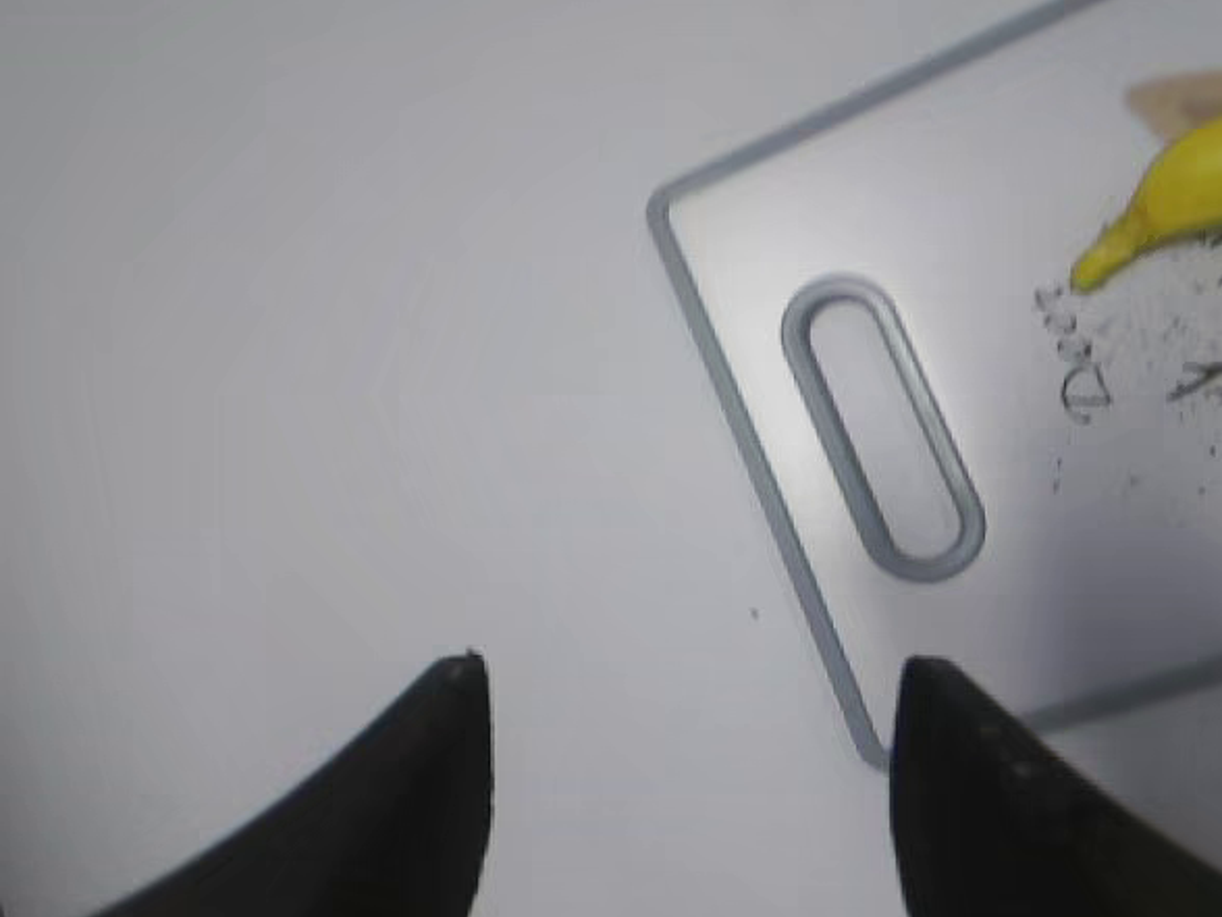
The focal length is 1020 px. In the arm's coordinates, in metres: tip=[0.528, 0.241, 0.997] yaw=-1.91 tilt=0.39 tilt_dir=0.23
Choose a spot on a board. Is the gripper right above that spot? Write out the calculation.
Board: at (998, 423)
Spot straight below the gripper: (829, 541)
Offset right in the picture ≈ 0.055 m
Offset up in the picture ≈ 0.040 m
Picture right, in the arm's axes = (cos(yaw), sin(yaw)) = (cos(-1.91), sin(-1.91)) = (-0.333, -0.943)
Picture up, in the arm's axes = (-sin(yaw), cos(yaw)) = (0.943, -0.333)
Move = offset right × picture right + offset up × picture up = 0.055 × (-0.333, -0.943) + 0.040 × (0.943, -0.333) = (0.019, -0.065) m
Target = tip + move = (0.528, 0.241) + (0.019, -0.065) = (0.547, 0.176) m
Distance to move = √(0.019² + (-0.065)²) = 0.068 m
Lined up (within 0.02 m)? 0.068 ≥ 0.02, so no
